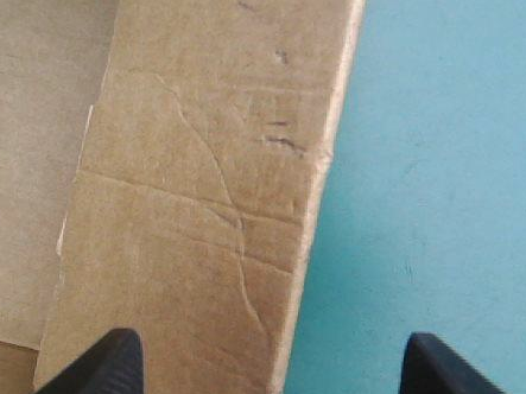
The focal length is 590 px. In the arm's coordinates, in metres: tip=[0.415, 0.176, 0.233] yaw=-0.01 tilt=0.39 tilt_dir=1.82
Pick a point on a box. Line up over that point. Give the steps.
Box: pixel (45, 233)
Where the gripper would land: (281, 344)
Error right in the picture ~ -0.118 m
Error up in the picture ~ 0.025 m
Picture right, in the arm's axes = (cos(yaw), sin(yaw)) = (cos(-0.01), sin(-0.01)) = (1.000, -0.010)
Picture up, in the arm's axes = (-sin(yaw), cos(yaw)) = (0.010, 1.000)
Move = error right * picture right + error up * picture up = -0.118 * (1.000, -0.010) + 0.025 * (0.010, 1.000) = (-0.118, 0.026) m
Goal = tip + move = (0.415, 0.176) + (-0.118, 0.026) = (0.297, 0.202) m
Length of the move = sqrt((-0.118)**2 + 0.026**2) = 0.121 m
Lined up before moving (within 0.02 m)? 0.121 >= 0.02, so no
